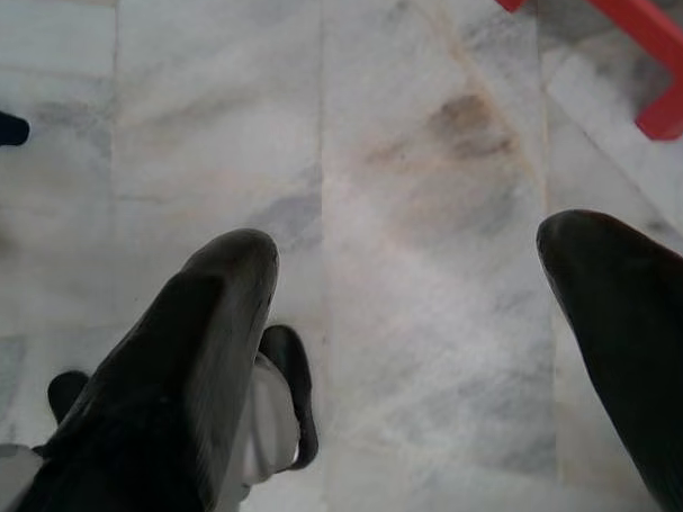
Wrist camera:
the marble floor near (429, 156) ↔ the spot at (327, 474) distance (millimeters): 456
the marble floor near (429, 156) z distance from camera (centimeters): 62.1
